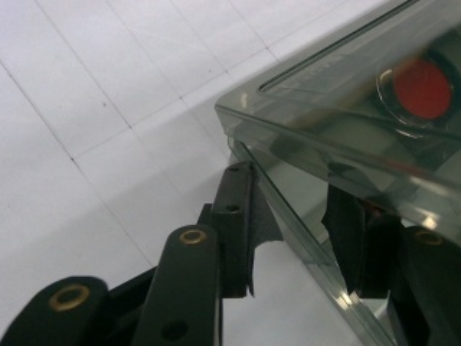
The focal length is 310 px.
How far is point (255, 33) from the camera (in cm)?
18.6
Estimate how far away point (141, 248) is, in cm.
14.3
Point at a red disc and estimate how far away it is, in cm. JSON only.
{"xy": [421, 82], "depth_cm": 18.6}
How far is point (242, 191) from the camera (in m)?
0.087
